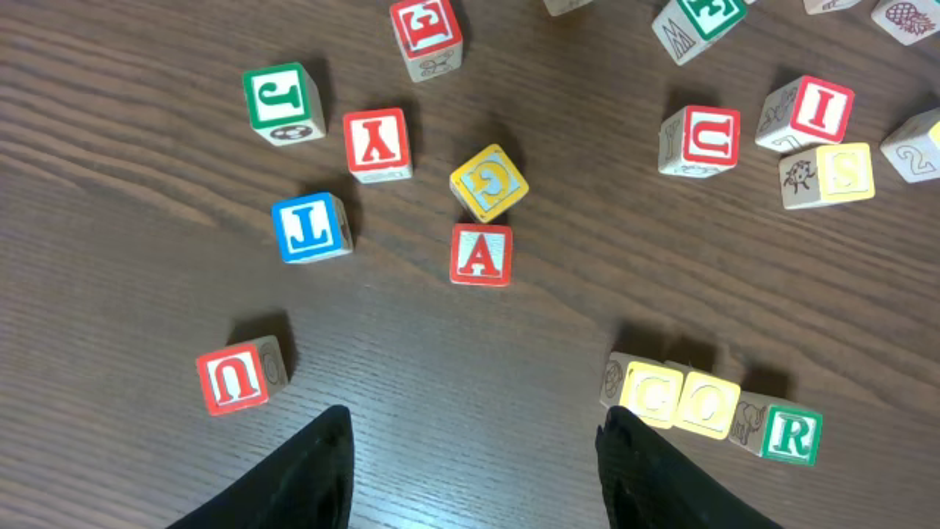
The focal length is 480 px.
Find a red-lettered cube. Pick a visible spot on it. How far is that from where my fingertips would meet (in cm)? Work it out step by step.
Where the fingertips would meet: pixel (468, 434), depth ≈ 9.5 cm
Red-lettered cube: pixel (376, 131), depth ≈ 23.8 cm
Ahead = object depth - fingertip depth = 23.8 - 9.5 = 14.3 cm
Right of the fingertips ≈ -4.7 cm
Down from the fingertips ≈ -10.0 cm
Distance = √(ahead² + right² + down²) = √(14.3² + (-4.7)² + (-10.0)²) = 18.1 cm
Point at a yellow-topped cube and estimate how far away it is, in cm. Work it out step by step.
Location: (488, 182)
Edges: (463, 203), (513, 166)
Span in pixels = √((513 - 463)² + (203 - 166)²) = 62 px
Actual span ≈ 3.1 cm
Depth = focal length × actual span / span in pixels = 480 × 3.1 / 62 = 24.0 cm
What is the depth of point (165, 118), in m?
0.26
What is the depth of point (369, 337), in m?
0.27
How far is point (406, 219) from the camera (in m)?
0.27
